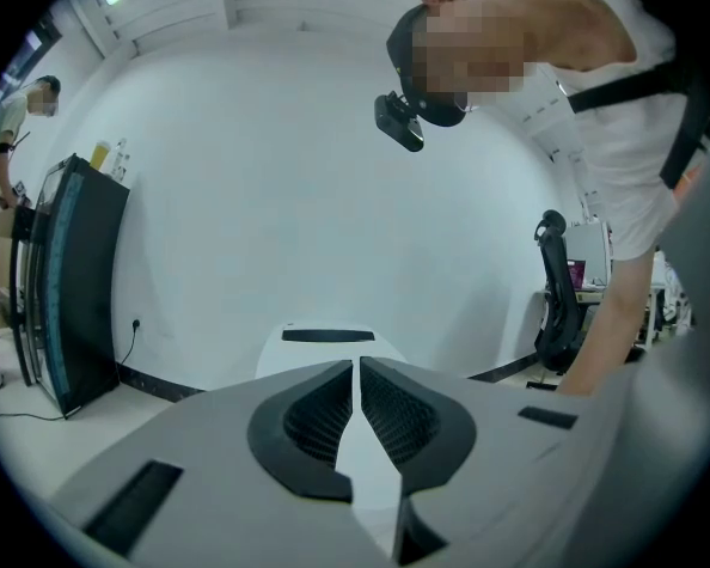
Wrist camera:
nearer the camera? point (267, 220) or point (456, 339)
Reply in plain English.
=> Looks like point (267, 220).
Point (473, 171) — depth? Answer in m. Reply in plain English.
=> About 0.996 metres from the camera.
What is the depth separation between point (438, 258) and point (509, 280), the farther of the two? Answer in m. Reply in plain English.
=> Just about 0.173 metres.
